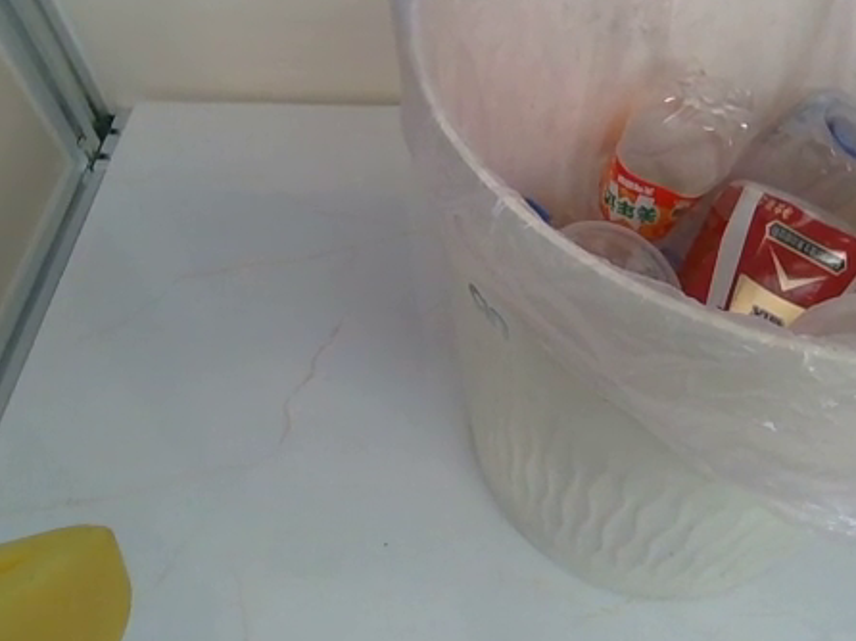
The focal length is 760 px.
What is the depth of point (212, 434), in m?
0.469
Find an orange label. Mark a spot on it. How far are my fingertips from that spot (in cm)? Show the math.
Where the fingertips would meet: at (501, 562), depth ≈ 9.4 cm
Orange label: at (634, 204), depth ≈ 39.9 cm
Ahead = object depth - fingertip depth = 39.9 - 9.4 = 30.5 cm
Right of the fingertips ≈ 7.5 cm
Down from the fingertips ≈ -7.5 cm
Distance = √(ahead² + right² + down²) = √(30.5² + 7.5² + (-7.5)²) = 32.3 cm
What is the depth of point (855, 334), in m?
0.169
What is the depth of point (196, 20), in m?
0.590
